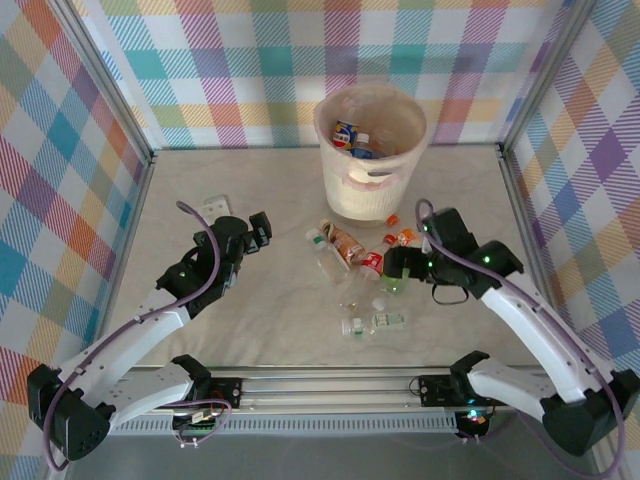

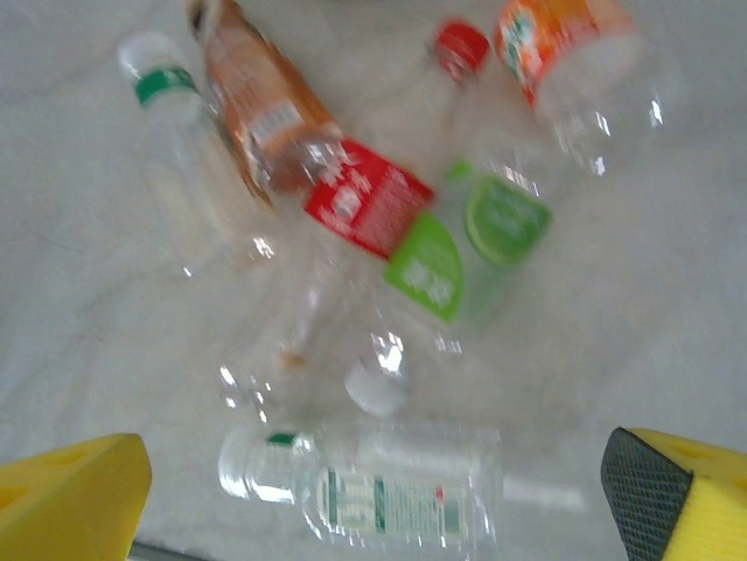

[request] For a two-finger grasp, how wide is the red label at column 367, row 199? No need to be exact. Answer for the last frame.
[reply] about 5 centimeters
